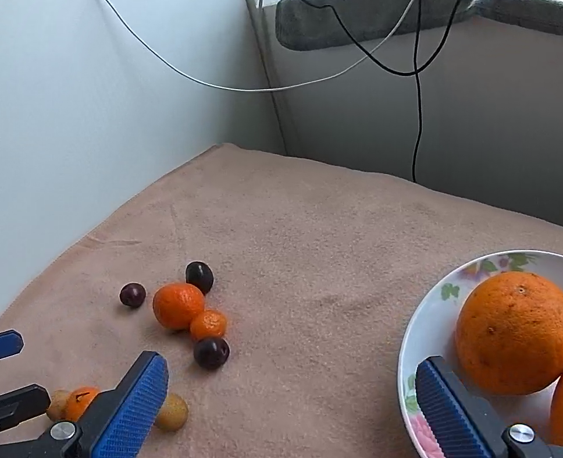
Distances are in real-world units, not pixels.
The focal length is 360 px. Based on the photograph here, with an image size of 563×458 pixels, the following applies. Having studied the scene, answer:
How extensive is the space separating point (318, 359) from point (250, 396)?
5.0 centimetres

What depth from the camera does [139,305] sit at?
29.6cm

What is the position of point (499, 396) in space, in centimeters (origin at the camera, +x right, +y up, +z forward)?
(12.4, -9.1, 15.8)

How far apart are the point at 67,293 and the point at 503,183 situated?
536 mm

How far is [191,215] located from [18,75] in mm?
264

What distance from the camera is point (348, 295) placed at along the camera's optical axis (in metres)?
0.254

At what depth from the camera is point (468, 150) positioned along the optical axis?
406 millimetres

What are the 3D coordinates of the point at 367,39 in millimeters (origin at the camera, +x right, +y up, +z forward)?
(110, 248, 411)

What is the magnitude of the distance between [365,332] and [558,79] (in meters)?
0.344

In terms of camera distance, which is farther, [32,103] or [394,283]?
[32,103]

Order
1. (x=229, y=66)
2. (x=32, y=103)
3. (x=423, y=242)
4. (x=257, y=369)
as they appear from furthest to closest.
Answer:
(x=229, y=66) > (x=32, y=103) > (x=423, y=242) > (x=257, y=369)

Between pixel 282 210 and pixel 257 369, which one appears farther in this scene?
pixel 282 210

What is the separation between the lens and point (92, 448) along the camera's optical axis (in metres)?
0.061

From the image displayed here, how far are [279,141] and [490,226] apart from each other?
437mm

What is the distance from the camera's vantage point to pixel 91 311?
30.5cm

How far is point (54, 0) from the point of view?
0.284 m

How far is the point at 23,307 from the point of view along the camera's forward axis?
1.092 feet

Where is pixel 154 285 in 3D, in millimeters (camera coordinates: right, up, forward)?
(-118, -50, 314)

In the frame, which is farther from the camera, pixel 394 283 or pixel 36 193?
pixel 36 193

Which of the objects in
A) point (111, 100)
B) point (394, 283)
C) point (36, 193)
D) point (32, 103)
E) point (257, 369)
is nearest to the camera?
point (257, 369)

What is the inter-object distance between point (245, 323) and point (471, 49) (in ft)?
1.235

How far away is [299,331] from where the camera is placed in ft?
0.790

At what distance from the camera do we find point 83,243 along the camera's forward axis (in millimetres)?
395
